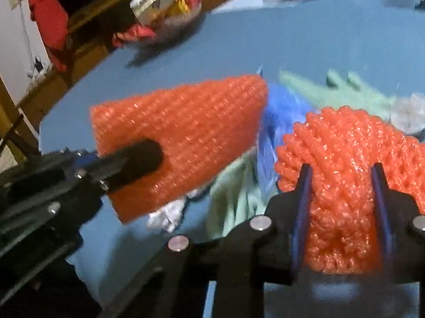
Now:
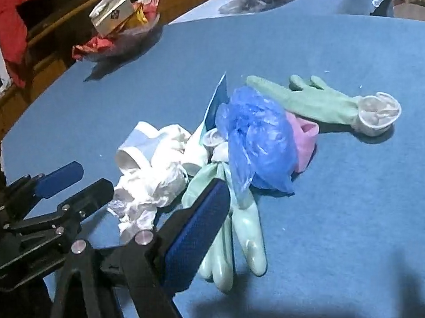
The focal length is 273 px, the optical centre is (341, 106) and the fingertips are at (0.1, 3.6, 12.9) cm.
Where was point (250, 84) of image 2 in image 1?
[283, 81]
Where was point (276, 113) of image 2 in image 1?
[306, 112]
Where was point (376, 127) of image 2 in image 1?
[407, 131]
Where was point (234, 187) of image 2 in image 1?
[260, 184]
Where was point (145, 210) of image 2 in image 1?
[175, 199]
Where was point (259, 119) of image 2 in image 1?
[288, 118]
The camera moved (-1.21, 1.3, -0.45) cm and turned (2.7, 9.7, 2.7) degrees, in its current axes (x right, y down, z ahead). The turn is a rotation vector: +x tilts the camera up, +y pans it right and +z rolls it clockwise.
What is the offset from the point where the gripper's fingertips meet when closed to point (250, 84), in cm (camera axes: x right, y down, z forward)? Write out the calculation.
Same point in image 1: (283, 81)
Lens distortion: too large to triangulate
Estimated depth ≈ 25.1 cm
Right of the camera ≈ -8.7 cm
Down from the camera ≈ -2.1 cm
Offset = (right, down, depth) − fingertips = (-8.7, -2.1, 25.1) − (0.1, 3.6, 12.9) = (-8.8, -5.7, 12.2) cm
Is that point where the fingertips would close? no
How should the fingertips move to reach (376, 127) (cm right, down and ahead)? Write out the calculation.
Same point in image 1: (407, 131)
Lens distortion: too large to triangulate
Estimated depth ≈ 25.1 cm
Right of the camera = (x − centre x) × depth ÷ focal length = (376 − 341) × 25.1 ÷ 273 = 3.2 cm
Down from the camera = (y − centre y) × depth ÷ focal length = (127 − 106) × 25.1 ÷ 273 = 1.9 cm
Offset = (right, down, depth) − fingertips = (3.2, 1.9, 25.1) − (0.1, 3.6, 12.9) = (3.1, -1.7, 12.2) cm
Is that point where the fingertips would close? no
